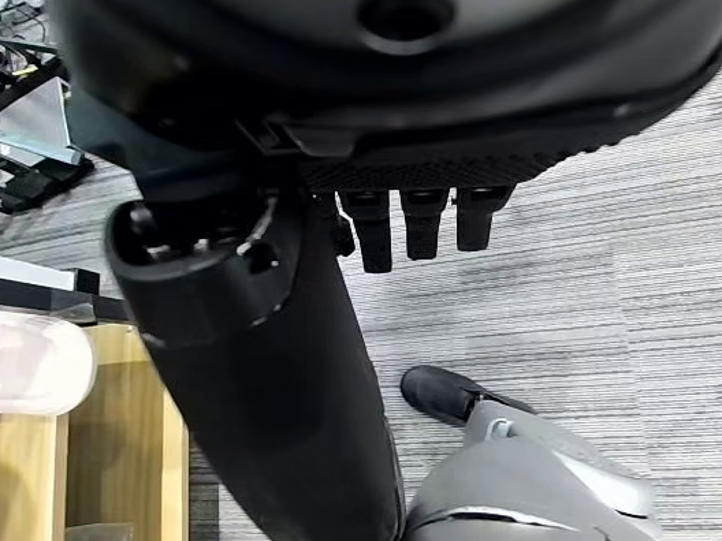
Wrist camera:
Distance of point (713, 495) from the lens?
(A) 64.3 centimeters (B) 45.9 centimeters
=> (B)
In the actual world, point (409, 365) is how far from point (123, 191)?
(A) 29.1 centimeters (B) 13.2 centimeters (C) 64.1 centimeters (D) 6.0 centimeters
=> (C)
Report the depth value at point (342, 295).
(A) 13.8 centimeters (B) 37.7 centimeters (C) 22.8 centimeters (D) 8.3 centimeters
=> (D)
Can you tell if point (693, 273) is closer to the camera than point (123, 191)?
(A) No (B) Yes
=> (B)
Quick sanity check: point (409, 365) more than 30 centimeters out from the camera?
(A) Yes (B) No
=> (A)
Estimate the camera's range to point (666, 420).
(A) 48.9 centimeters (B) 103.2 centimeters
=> (A)
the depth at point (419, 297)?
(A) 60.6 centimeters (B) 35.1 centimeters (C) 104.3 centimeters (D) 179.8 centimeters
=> (A)
